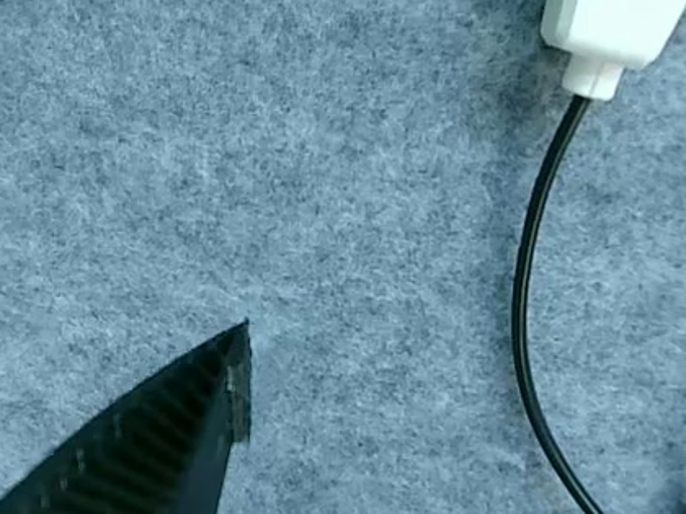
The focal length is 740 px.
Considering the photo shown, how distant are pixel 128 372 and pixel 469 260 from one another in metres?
0.091

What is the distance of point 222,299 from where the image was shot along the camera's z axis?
0.180 metres

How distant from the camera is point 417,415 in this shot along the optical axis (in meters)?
0.186

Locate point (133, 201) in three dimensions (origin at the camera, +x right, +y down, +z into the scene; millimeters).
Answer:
(-50, -13, 174)

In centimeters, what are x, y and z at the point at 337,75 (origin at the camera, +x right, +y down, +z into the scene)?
(-0.1, -4.0, 16.3)

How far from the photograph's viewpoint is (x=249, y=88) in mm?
164

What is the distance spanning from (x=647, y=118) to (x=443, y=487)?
3.97 inches

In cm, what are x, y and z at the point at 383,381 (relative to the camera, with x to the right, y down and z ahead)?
(1.0, 3.1, 18.4)

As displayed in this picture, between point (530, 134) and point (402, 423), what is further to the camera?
point (402, 423)

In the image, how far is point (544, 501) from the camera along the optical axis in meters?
0.191

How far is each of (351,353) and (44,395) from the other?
8.2cm

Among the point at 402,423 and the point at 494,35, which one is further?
the point at 402,423

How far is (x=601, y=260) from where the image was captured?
17.1 centimetres

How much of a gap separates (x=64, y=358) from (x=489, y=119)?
12.1 cm

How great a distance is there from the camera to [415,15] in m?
0.158

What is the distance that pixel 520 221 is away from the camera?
170 millimetres

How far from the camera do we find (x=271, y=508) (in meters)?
0.197

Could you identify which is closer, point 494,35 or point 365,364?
point 494,35

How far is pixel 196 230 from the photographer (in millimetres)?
175
